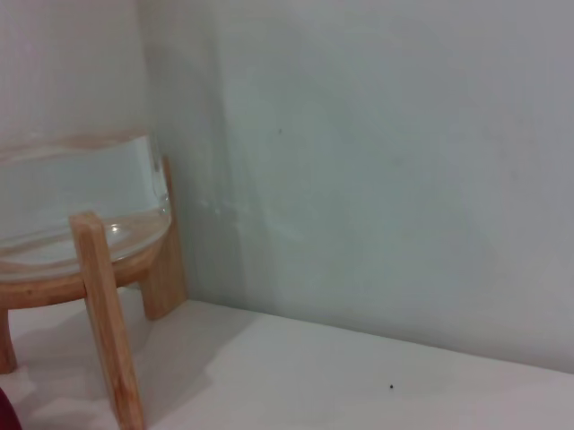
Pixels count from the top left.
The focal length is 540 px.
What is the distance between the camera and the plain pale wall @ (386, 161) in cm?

40.3 centimetres

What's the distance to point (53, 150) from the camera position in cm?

33.8 centimetres

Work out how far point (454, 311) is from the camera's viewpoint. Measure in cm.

42.2 centimetres

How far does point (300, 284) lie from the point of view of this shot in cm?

47.7 centimetres

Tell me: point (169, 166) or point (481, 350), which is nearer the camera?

point (481, 350)

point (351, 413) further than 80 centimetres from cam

no

